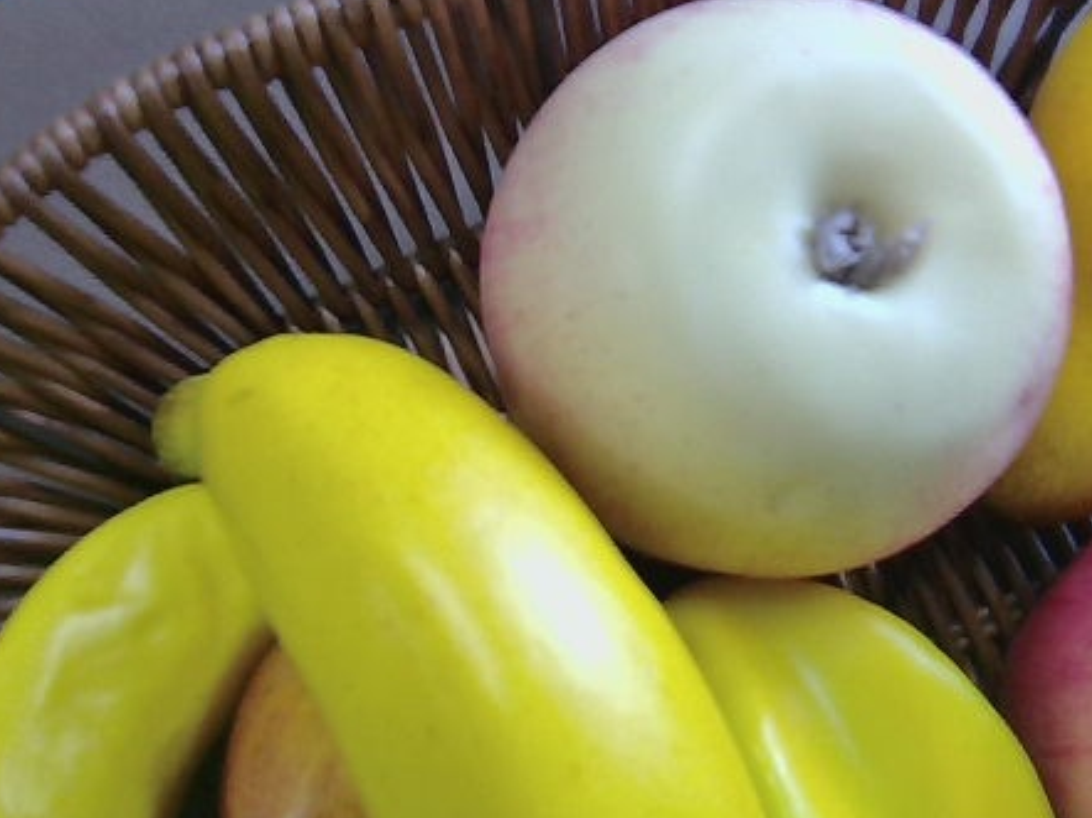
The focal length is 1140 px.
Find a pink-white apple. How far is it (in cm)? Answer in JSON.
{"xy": [774, 248], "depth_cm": 13.3}
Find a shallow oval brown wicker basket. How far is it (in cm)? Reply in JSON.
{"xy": [292, 174], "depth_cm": 17.3}
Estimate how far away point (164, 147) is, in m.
0.162
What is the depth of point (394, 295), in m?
0.194
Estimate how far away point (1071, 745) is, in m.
0.169
